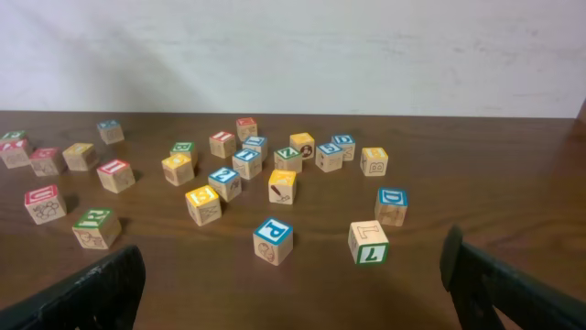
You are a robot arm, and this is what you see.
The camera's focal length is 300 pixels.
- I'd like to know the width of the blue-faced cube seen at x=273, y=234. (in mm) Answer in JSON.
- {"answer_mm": 42}
